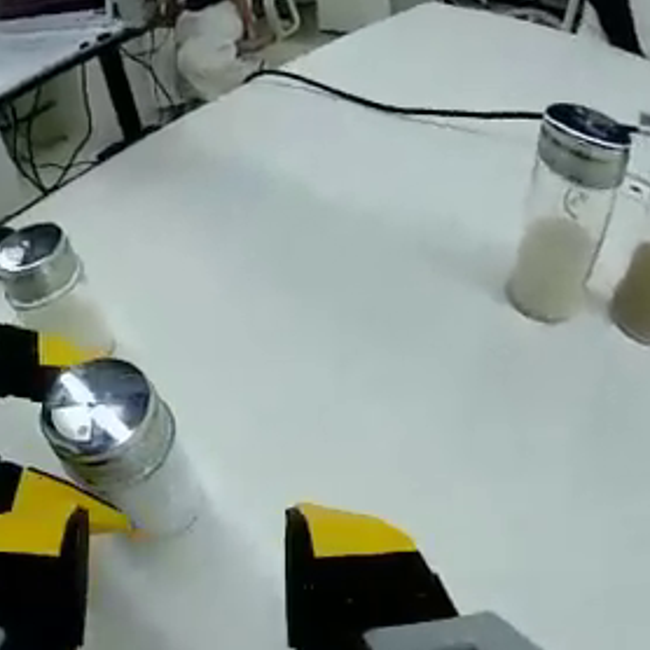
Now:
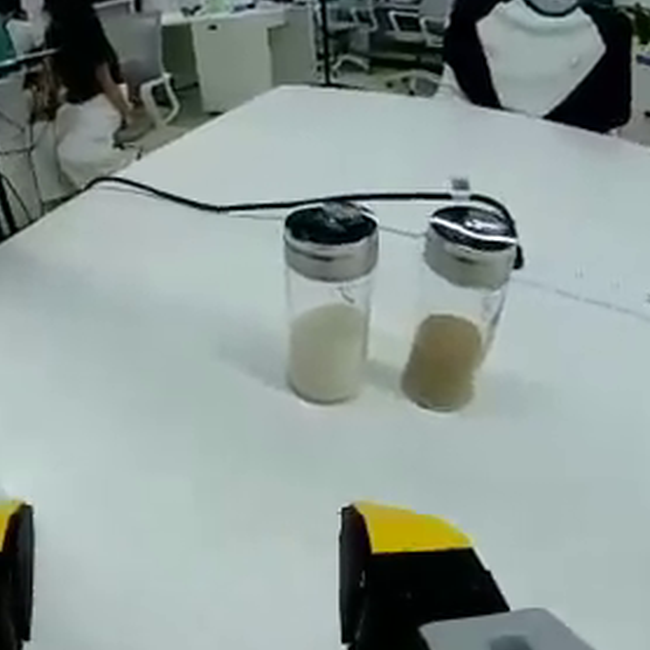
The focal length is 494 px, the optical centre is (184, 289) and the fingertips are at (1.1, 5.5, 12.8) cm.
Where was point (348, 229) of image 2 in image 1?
[605, 133]
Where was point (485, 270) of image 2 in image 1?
out of view
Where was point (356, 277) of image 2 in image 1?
[608, 185]
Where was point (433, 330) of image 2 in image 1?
[646, 258]
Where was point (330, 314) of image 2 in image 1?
[558, 226]
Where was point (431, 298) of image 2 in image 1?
out of view
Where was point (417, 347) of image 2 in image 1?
[629, 273]
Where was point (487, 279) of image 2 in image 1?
out of view
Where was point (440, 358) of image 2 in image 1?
out of view
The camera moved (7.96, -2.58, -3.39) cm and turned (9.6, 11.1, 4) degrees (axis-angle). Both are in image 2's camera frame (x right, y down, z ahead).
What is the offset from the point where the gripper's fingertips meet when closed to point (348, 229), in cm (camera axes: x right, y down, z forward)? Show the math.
In image 1: (605, 133)
Lens distortion: too large to triangulate
Depth ≈ 25.3 cm
Right of the camera ≈ 8.8 cm
Down from the camera ≈ -3.2 cm
Offset = (right, down, depth) - fingertips = (8.8, -3.2, 25.3) - (1.1, 5.5, 12.8) = (7.7, -8.7, 12.5) cm
Between the fingers? no
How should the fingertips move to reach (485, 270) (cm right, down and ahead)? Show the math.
In image 1: out of view, so can't triangulate
Depth ≈ 22.4 cm
Right of the camera ≈ 15.7 cm
Down from the camera ≈ -1.0 cm
Offset = (right, down, depth) - fingertips = (15.7, -1.0, 22.4) - (1.1, 5.5, 12.8) = (14.6, -6.5, 9.6) cm
Between the fingers? no
